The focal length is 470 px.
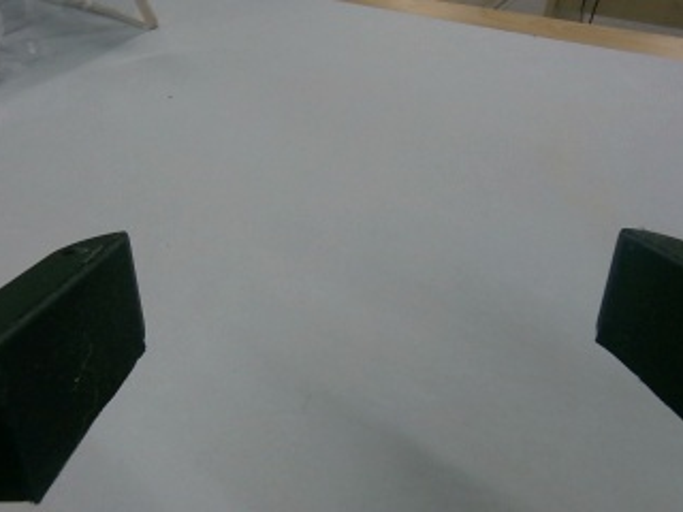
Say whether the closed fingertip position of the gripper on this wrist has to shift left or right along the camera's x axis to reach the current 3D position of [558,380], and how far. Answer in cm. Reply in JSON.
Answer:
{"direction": "right", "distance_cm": 6.6}

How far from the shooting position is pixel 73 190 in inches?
9.67

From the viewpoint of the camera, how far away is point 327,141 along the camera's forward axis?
10.46 inches

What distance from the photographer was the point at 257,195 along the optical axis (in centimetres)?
23.6

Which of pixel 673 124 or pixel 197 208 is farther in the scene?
pixel 673 124

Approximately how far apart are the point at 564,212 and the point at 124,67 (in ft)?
1.056

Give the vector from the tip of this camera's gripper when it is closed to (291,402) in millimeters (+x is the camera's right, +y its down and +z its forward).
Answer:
(-25, 43, 45)

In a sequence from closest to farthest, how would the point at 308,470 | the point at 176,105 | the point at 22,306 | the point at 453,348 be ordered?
the point at 22,306
the point at 308,470
the point at 453,348
the point at 176,105

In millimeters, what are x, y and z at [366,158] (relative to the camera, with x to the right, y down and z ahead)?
(13, -53, 253)

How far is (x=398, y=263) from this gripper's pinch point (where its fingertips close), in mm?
89

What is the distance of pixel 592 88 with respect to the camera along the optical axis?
0.963 ft

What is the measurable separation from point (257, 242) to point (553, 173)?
0.501 ft

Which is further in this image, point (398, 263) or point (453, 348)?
point (398, 263)

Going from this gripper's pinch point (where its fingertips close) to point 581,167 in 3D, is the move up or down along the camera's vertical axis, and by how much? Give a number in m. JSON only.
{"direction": "up", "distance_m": 0.052}

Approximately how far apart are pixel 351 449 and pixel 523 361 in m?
0.068

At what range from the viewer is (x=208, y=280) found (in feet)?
0.649

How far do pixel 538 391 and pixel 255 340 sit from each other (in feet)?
0.335

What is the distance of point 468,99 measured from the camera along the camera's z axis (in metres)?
0.292

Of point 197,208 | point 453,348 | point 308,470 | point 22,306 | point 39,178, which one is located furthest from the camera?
point 39,178

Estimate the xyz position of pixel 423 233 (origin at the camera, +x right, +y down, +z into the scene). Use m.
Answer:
(0.037, -0.010, 0.211)

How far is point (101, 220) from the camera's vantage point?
22.8 cm

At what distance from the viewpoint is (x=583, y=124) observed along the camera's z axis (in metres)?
0.266

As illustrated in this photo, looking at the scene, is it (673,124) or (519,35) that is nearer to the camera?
(673,124)

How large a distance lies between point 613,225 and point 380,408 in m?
0.138

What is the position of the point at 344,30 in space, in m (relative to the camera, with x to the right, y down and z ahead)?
(0.002, -0.182, 0.374)

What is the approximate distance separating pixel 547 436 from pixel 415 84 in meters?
0.236

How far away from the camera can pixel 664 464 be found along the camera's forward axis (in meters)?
0.138
